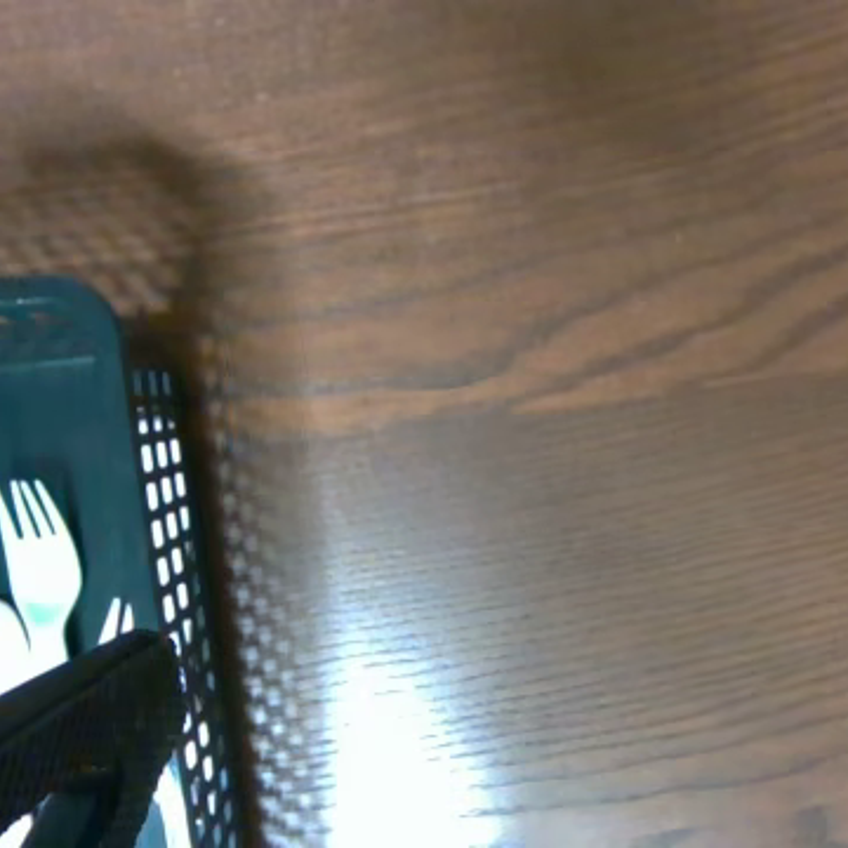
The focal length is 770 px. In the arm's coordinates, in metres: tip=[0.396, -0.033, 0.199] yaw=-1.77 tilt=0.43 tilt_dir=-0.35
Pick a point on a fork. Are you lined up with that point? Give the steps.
Fork: pixel (36, 540)
Spot straight below the gripper: (483, 508)
Offset right in the picture ≈ -0.168 m
Offset up in the picture ≈ -0.012 m
Picture right, in the arm's axes = (cos(yaw), sin(yaw)) = (cos(-1.77), sin(-1.77)) = (-0.198, -0.980)
Picture up, in the arm's axes = (-sin(yaw), cos(yaw)) = (0.980, -0.198)
Move = offset right * picture right + offset up * picture up = -0.168 * (-0.198, -0.980) + (-0.012) * (0.980, -0.198) = (0.022, 0.167) m
Goal = tip + move = (0.396, -0.033) + (0.022, 0.167) = (0.418, 0.134) m
Distance to move = sqrt(0.022^2 + 0.167^2) = 0.168 m
Lined up (within 0.02 m)? 0.168 >= 0.02, so no
